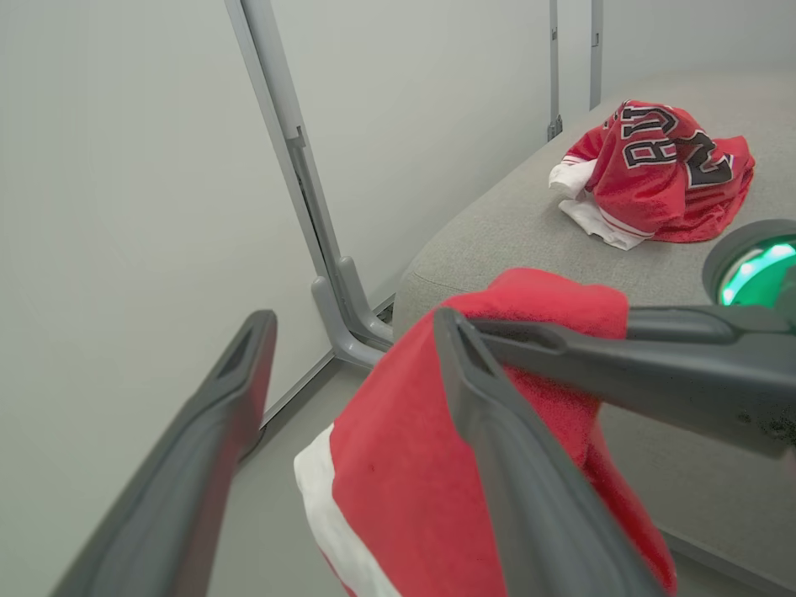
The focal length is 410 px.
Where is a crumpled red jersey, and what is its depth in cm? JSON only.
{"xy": [657, 172], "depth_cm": 37.0}
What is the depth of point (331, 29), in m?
0.69
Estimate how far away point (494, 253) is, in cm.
48.4
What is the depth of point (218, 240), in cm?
61.0
